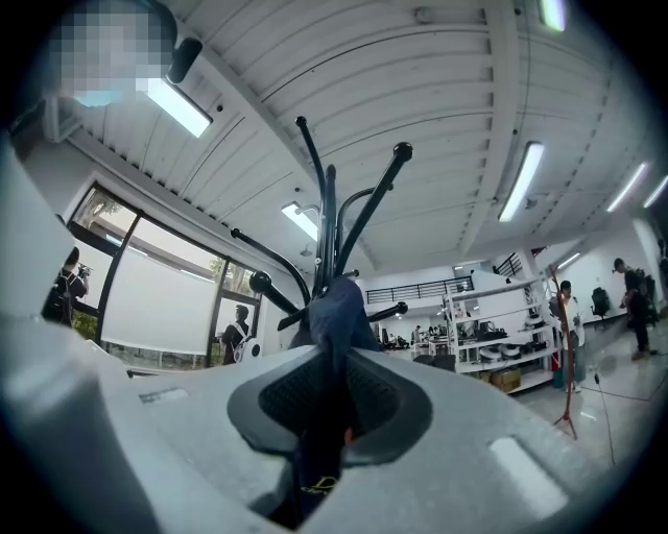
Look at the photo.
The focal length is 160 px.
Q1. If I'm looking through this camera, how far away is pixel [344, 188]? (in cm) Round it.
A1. 171

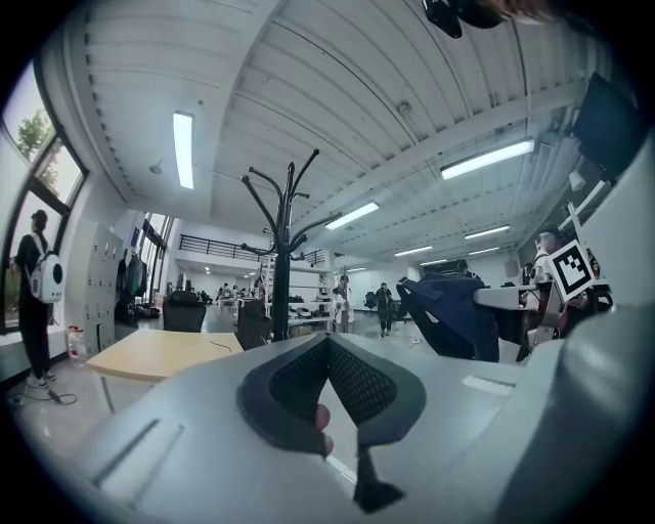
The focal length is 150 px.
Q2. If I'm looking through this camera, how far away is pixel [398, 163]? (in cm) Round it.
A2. 165

